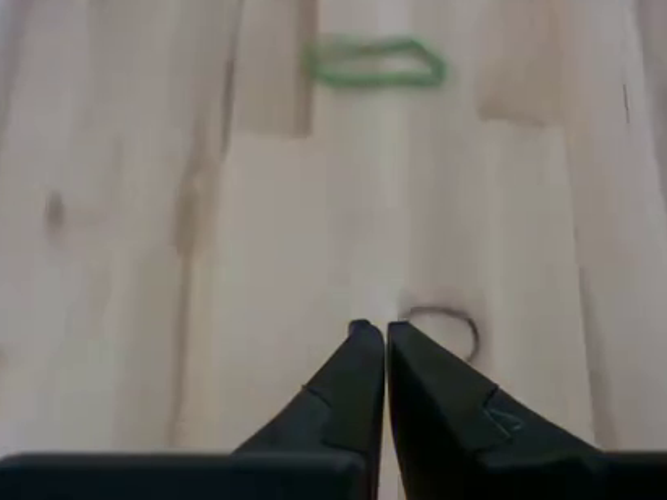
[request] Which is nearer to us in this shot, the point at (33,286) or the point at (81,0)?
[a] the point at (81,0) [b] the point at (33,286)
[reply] [b] the point at (33,286)
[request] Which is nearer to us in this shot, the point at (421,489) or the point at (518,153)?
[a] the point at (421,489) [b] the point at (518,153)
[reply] [a] the point at (421,489)
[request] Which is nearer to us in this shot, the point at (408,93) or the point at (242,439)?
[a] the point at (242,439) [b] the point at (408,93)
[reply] [a] the point at (242,439)
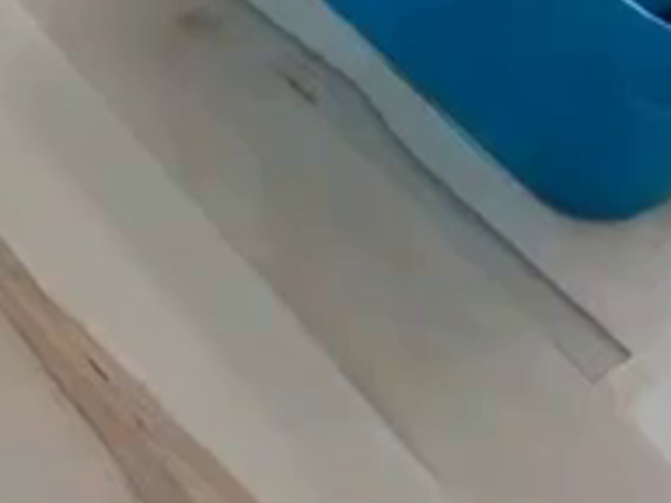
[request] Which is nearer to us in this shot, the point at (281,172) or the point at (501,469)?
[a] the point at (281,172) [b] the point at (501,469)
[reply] [b] the point at (501,469)
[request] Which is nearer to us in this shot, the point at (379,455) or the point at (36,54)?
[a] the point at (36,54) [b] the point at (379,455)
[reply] [b] the point at (379,455)
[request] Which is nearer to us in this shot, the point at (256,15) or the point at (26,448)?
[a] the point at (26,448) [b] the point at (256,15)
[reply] [a] the point at (26,448)
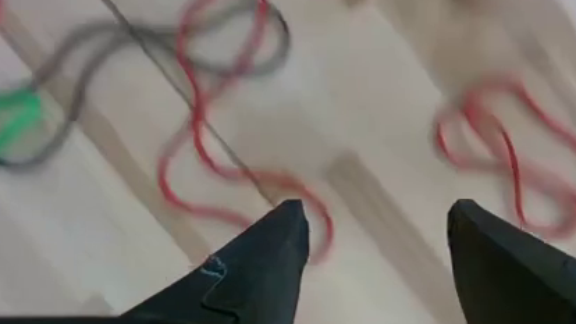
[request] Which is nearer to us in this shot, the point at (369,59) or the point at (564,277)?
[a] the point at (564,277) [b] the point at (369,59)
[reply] [a] the point at (564,277)
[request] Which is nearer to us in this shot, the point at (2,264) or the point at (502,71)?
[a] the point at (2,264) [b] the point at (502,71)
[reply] [b] the point at (502,71)
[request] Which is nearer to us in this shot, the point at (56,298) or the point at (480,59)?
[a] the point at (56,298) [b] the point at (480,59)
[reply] [b] the point at (480,59)
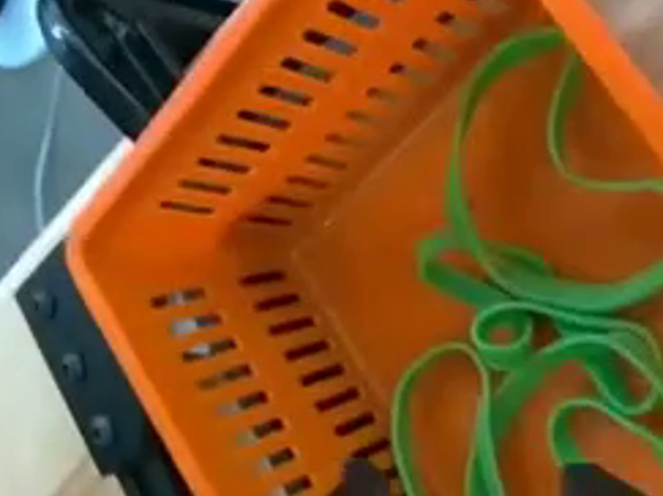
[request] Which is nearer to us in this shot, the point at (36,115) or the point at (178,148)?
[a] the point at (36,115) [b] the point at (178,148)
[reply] [b] the point at (178,148)
